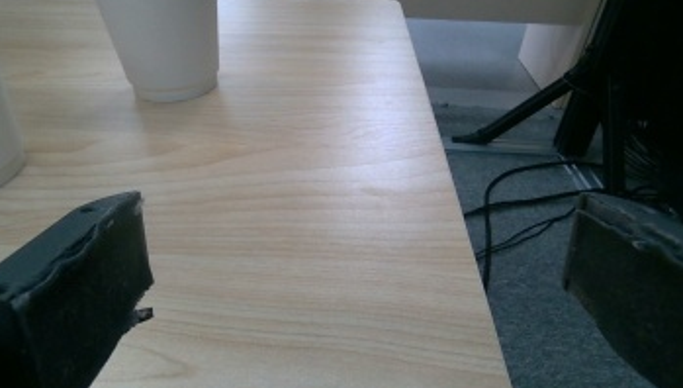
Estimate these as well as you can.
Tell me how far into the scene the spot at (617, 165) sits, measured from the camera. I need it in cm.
It's about 122.9 cm away.

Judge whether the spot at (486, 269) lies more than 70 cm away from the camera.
yes

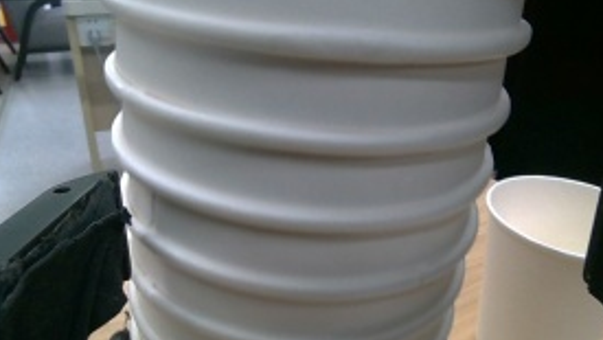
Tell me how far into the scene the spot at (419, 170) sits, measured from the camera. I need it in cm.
It's about 6.8 cm away.

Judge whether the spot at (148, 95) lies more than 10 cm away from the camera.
no

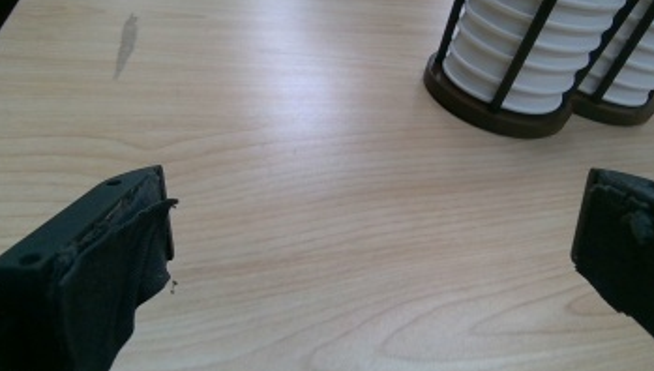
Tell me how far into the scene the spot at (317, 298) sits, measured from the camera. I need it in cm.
It's about 15.8 cm away.

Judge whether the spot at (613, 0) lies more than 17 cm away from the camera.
yes

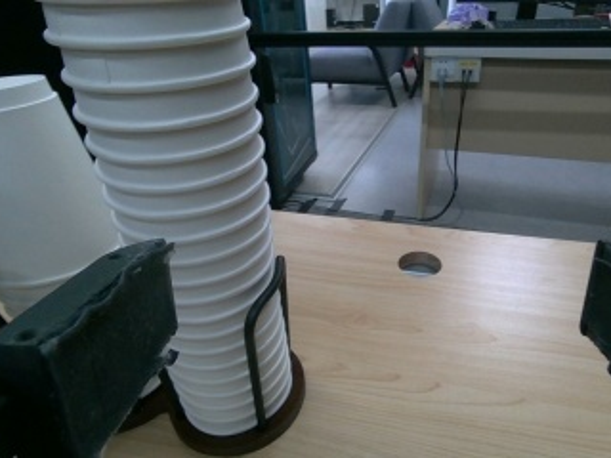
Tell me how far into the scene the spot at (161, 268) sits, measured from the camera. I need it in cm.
It's about 8.7 cm away.

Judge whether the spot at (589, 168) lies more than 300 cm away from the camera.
no

